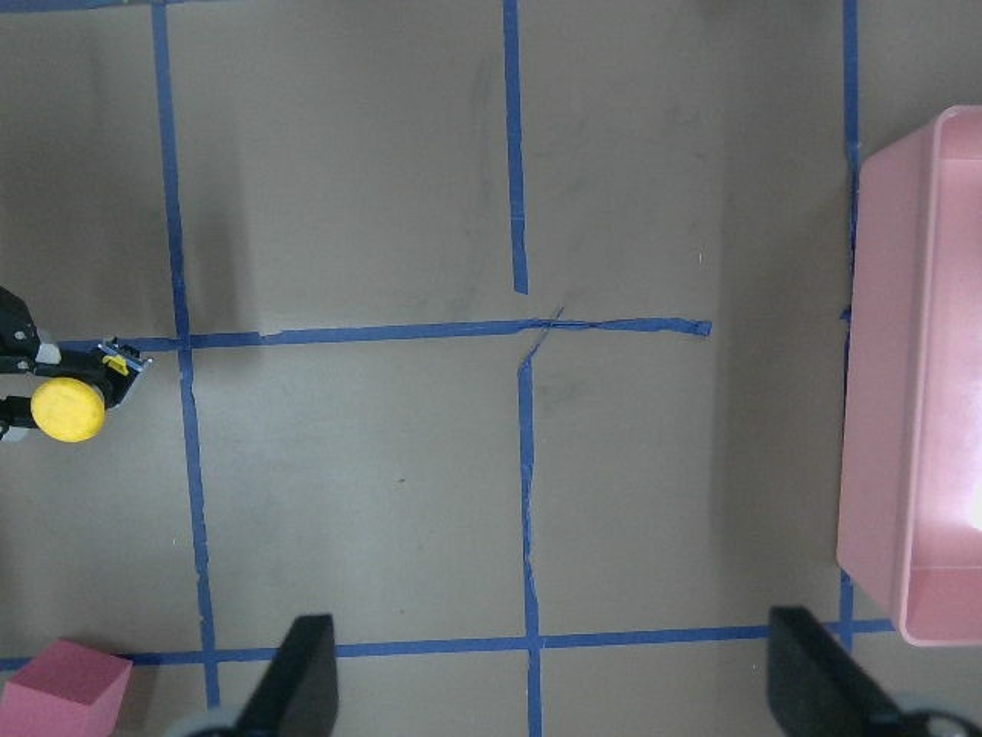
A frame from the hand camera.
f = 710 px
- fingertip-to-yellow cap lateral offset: left by 25.2cm
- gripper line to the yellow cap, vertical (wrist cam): up by 1.4cm
